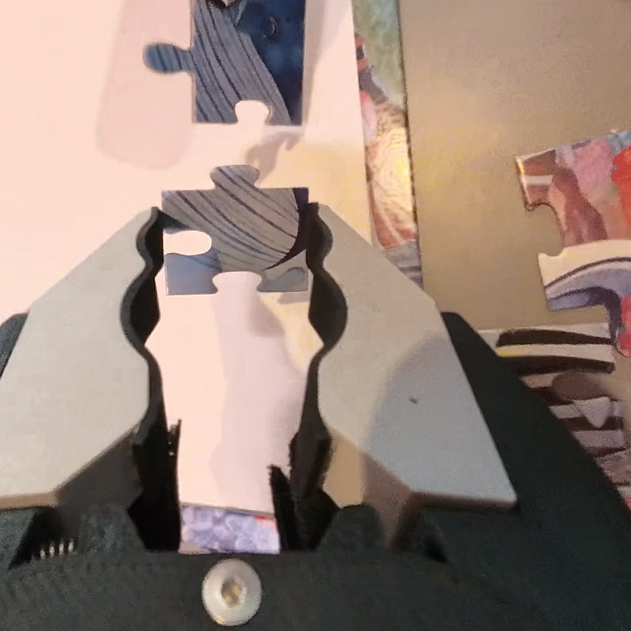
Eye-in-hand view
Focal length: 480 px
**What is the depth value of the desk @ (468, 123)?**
Approx. 15.6 cm.

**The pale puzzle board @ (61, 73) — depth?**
Approx. 19.3 cm.

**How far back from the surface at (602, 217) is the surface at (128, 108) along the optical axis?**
Approx. 3.6 cm.

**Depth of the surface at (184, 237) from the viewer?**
Approx. 14.8 cm.

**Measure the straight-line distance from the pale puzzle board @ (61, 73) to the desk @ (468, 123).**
Approx. 17.6 cm.

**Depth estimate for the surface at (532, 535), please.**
Approx. 6.7 cm.

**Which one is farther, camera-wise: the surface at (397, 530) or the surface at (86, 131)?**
The surface at (86, 131).

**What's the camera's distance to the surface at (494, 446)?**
Approx. 7.6 cm.

